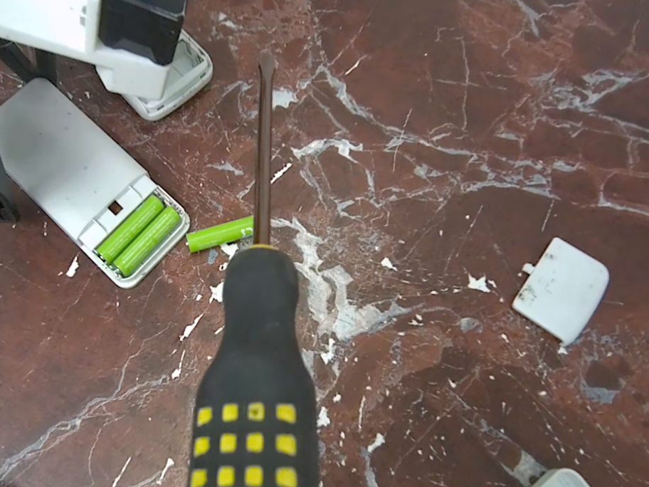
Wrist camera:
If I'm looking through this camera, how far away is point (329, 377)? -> About 9.8 inches
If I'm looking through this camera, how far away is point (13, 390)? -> About 8.7 inches
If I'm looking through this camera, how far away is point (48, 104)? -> About 10.4 inches
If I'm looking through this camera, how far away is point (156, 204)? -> About 10.0 inches
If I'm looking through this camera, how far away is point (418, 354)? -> About 10.3 inches
